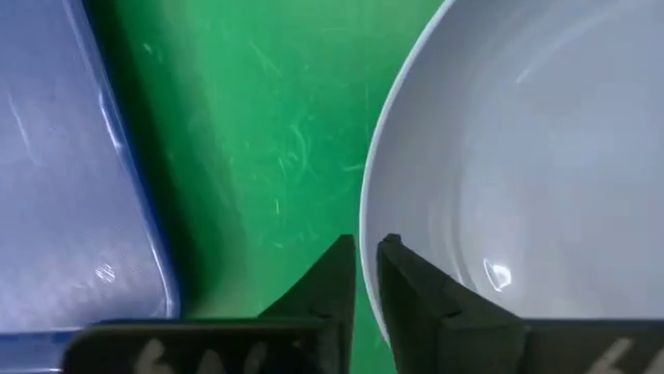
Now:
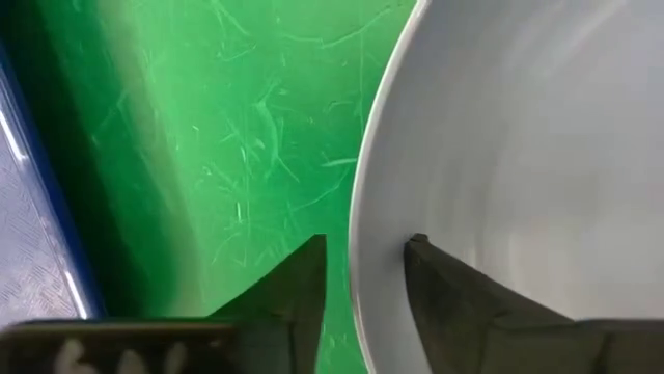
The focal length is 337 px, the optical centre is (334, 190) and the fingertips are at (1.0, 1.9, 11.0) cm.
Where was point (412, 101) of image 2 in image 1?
[403, 128]
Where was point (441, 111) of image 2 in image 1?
[425, 134]
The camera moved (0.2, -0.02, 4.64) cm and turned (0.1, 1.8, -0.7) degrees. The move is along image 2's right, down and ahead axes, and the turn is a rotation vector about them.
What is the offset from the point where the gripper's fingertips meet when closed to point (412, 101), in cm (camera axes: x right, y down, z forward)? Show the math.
Match in image 1: (403, 128)
Lens distortion: small
Without the rotation = (403, 128) rotated by (-0.1, -1.8, 0.7) degrees = (393, 130)
Disparity in y = 130 - 101 = 29 px
Pixels from centre = 130 - 190 = -60 px
Depth = (focal length * move down - pixels from centre * move ahead) / disparity = (337 * (-0.02) - (-60) * 4.64) / 29 = (-6.74 - (-278.4)) / 29 = 271.66 / 29 = 9.4 cm
Right of the camera = (x - centre x) * depth / focal length = (412 - 334) * 9.4 / 337 = 2.2 cm
Down from the camera = (y - centre y) * depth / focal length = (101 - 190) * 9.4 / 337 = -2.5 cm
Offset = (right, down, depth) - fingertips = (2.2, -2.5, 9.4) - (1.0, 1.9, 11.0) = (1.2, -4.4, -1.6) cm
Would closing now pinch that exact spot? no
